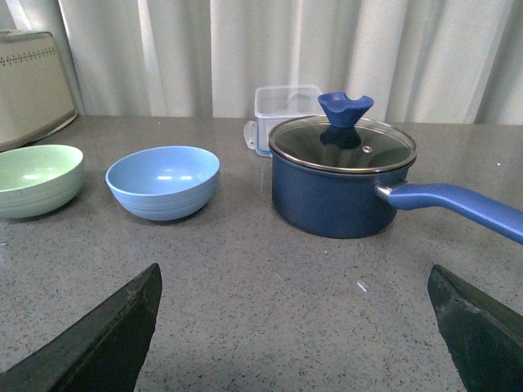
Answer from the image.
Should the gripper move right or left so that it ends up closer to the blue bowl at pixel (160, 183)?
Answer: Left
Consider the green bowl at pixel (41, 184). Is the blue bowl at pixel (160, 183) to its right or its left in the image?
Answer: Right
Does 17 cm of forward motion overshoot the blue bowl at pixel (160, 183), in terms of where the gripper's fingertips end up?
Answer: No
